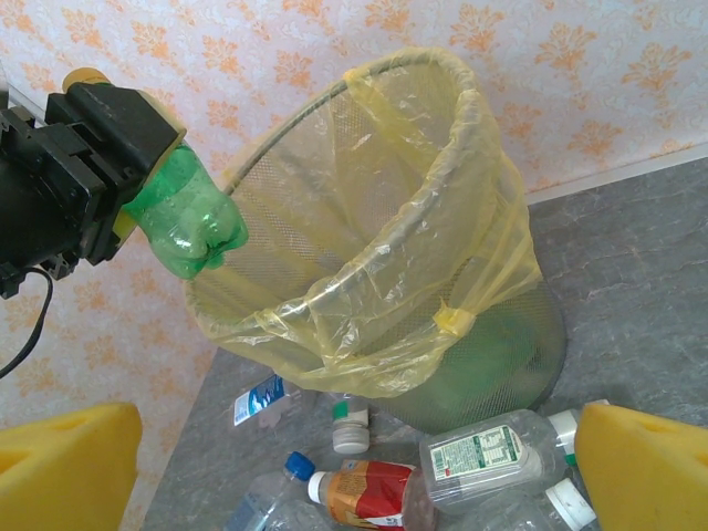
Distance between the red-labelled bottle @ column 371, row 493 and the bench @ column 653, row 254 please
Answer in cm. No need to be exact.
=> 36 centimetres
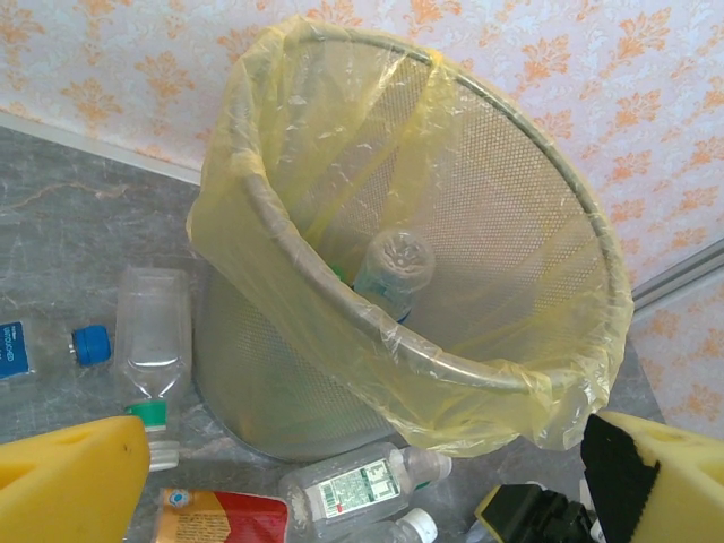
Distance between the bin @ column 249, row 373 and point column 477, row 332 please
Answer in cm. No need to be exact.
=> 19 centimetres
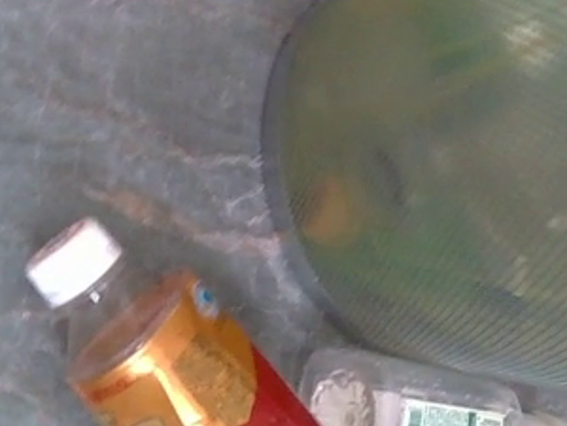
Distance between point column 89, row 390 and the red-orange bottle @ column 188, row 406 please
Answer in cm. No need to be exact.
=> 3 centimetres
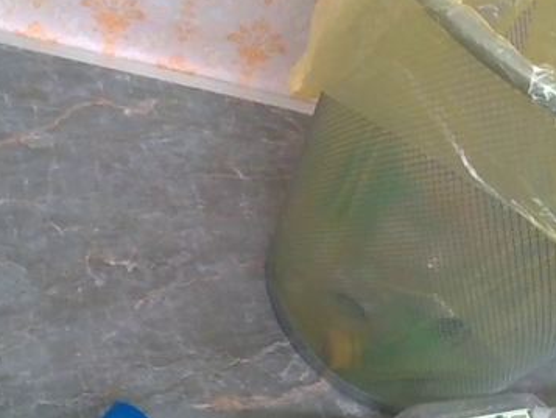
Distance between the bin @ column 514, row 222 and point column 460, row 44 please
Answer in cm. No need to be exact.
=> 8 centimetres
